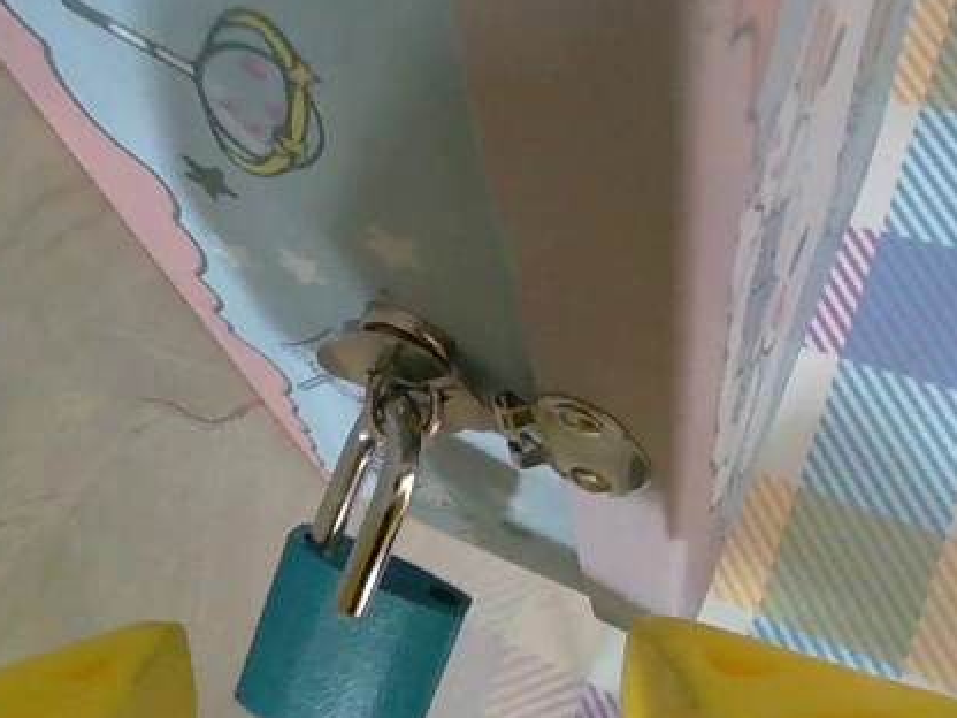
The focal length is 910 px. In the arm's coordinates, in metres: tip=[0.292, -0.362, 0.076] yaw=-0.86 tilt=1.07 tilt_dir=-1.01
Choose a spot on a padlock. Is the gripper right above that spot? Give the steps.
Padlock: at (355, 668)
Going straight down, the gripper lands at: (25, 487)
Offset right in the image ≈ 0.006 m
Offset up in the image ≈ -0.014 m
Image right, in the arm's axes = (cos(yaw), sin(yaw)) = (cos(-0.86), sin(-0.86)) = (0.652, -0.758)
Image up, in the arm's axes = (-sin(yaw), cos(yaw)) = (0.758, 0.652)
Move = offset right × image right + offset up × image up = 0.006 × (0.652, -0.758) + (-0.014) × (0.758, 0.652) = (-0.007, -0.014) m
Target = tip + move = (0.292, -0.362) + (-0.007, -0.014) = (0.285, -0.376) m
Length of the move = √((-0.007)² + (-0.014)²) = 0.016 m
Lined up (within 0.02 m)? 0.016 < 0.02, so yes
